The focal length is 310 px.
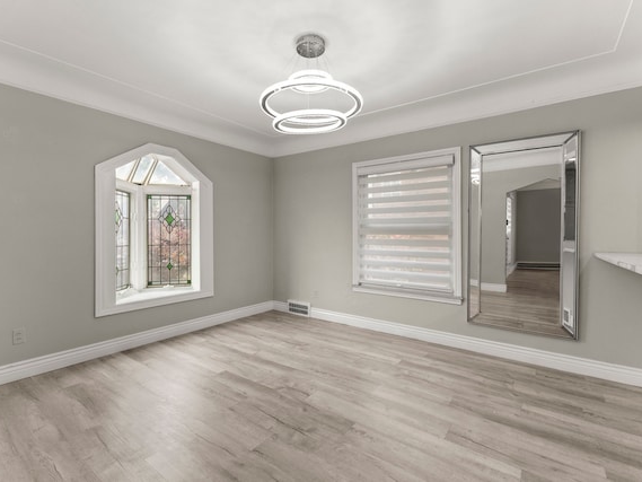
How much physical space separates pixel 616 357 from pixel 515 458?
1820 millimetres

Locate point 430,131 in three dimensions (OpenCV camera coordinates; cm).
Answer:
(129, -129, 375)

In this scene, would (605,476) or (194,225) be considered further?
(194,225)

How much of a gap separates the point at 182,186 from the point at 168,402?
9.62ft

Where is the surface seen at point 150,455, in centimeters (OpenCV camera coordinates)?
(-97, 122, 174)

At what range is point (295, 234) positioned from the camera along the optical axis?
491cm

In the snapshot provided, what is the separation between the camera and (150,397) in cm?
237

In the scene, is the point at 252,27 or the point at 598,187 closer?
the point at 252,27

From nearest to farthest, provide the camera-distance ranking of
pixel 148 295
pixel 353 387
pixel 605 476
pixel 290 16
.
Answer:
1. pixel 605 476
2. pixel 290 16
3. pixel 353 387
4. pixel 148 295

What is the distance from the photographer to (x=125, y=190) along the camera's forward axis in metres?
4.02

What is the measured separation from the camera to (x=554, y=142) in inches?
121

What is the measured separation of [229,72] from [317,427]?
2.99 metres

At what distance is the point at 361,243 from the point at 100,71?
336 cm

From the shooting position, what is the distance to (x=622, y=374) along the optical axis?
2.79 metres

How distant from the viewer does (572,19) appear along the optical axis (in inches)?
86.9

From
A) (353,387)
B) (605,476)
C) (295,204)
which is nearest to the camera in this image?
(605,476)

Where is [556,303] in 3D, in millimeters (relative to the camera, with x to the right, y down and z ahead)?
(2276, 602, 3102)

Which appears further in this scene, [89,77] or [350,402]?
[89,77]

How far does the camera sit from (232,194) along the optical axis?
14.9 feet

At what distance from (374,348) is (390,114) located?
2.78m

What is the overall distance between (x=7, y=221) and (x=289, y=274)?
10.9ft

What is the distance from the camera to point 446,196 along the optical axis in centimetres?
367

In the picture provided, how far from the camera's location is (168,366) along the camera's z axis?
2947mm
